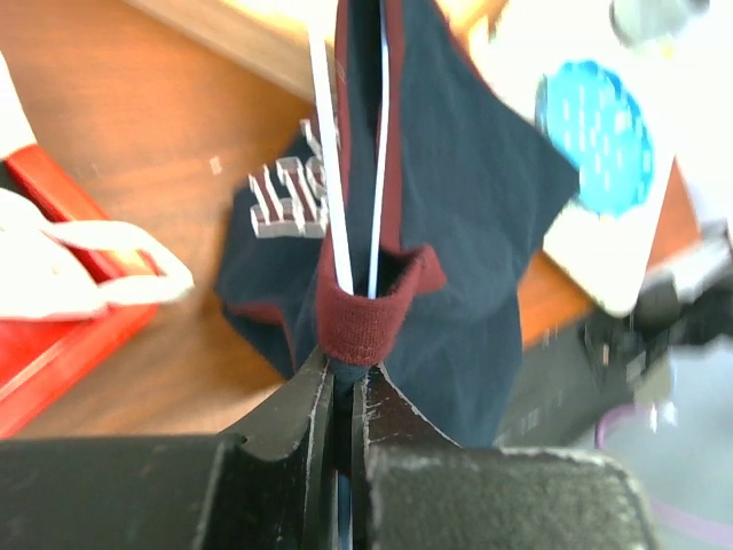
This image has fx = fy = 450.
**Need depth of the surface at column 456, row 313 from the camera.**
The depth is 12.7 inches.

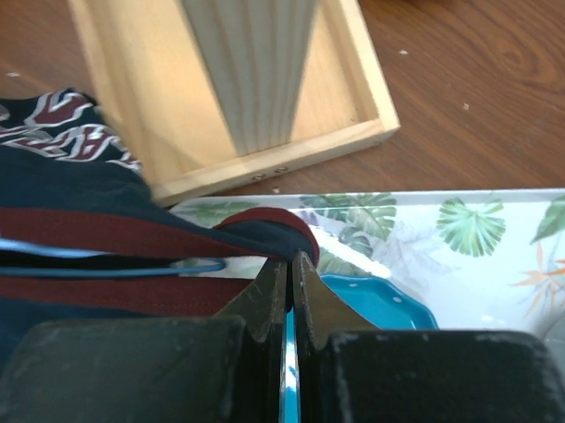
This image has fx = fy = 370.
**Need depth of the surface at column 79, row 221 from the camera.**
The depth is 7.1 inches.

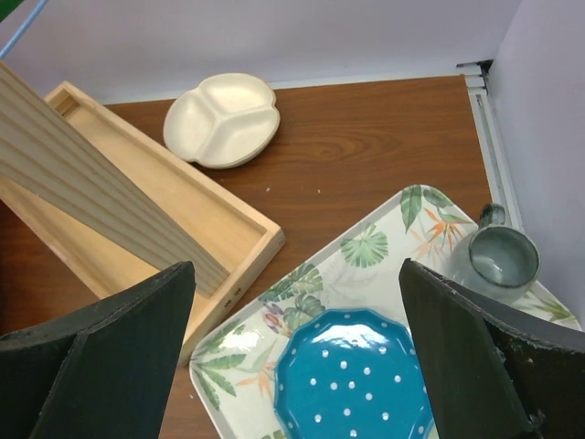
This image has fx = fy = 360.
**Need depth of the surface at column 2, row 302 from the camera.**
The depth is 23.0 inches.

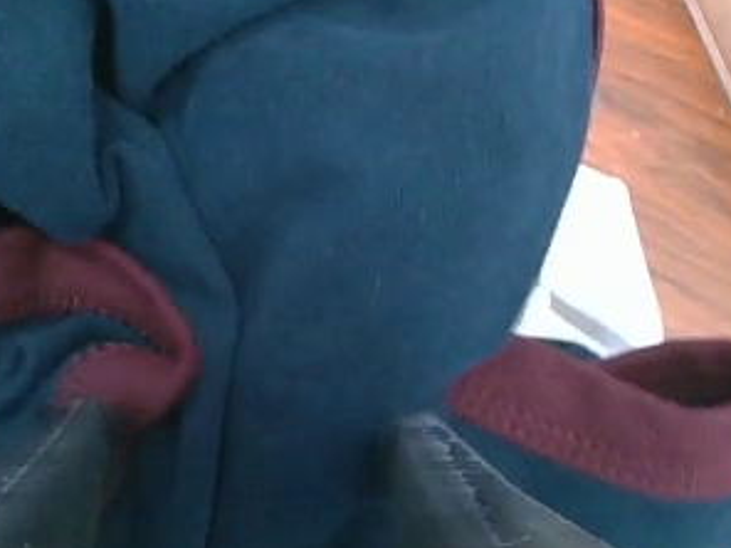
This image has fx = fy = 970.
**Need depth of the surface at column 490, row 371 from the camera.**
The depth is 6.3 inches.

